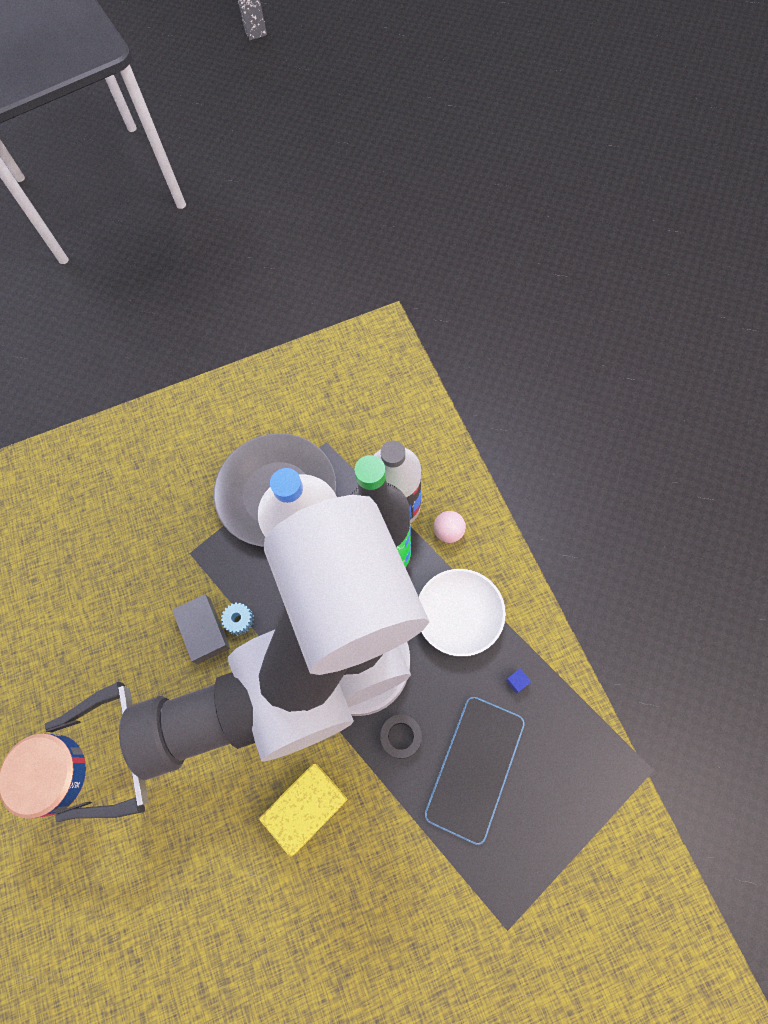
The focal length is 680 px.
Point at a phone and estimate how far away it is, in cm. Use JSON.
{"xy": [474, 770], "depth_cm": 84.0}
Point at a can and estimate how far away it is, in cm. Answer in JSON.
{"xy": [42, 775], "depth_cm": 72.8}
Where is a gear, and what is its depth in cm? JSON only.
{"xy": [231, 617], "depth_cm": 91.5}
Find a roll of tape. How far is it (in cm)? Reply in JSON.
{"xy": [390, 725], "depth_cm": 85.3}
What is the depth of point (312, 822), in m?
0.803
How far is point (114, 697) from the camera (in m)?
0.759
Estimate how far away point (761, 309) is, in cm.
182.1
